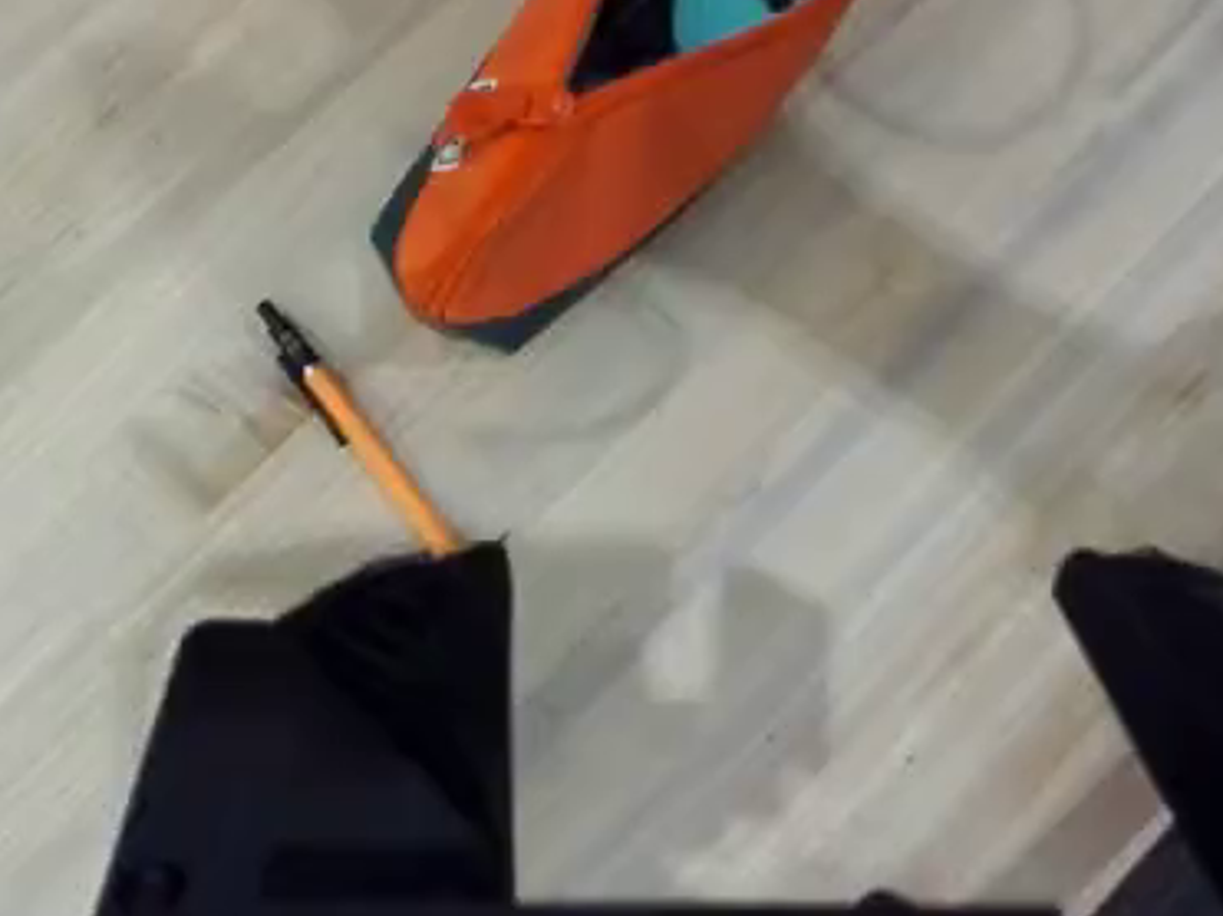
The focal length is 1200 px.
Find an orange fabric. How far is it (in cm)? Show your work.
Pixel: (585, 163)
Opposite edges: (521, 9), (721, 166)
Size in the image = √((721 - 521)² + (166 - 9)²) = 254 px
True size ≈ 9.4 cm
Depth = focal length · true size / size in the image = 1200 · 9.4 / 254 = 44.4 cm
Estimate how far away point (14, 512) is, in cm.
46.1
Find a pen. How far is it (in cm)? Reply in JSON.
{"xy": [301, 360], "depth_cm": 46.9}
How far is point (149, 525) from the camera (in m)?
0.465
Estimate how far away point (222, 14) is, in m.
0.491
